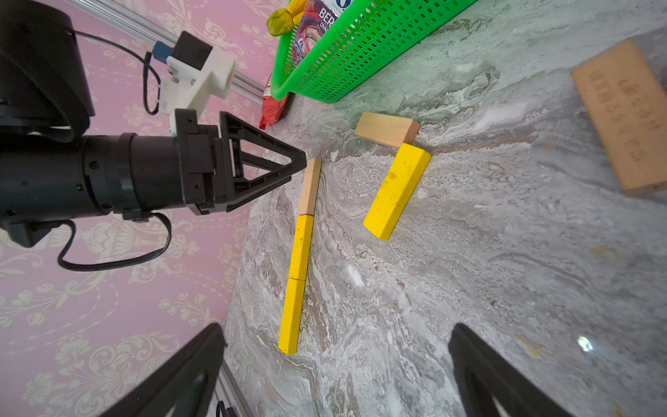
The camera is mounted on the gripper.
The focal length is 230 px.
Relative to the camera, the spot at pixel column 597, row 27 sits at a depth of 15 cm.
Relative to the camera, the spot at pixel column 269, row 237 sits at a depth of 50 cm.
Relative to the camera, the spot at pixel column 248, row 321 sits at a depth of 48 cm.
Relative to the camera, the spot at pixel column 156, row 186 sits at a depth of 18 cm.
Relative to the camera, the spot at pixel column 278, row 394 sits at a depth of 34 cm.
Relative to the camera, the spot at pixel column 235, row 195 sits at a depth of 18 cm.
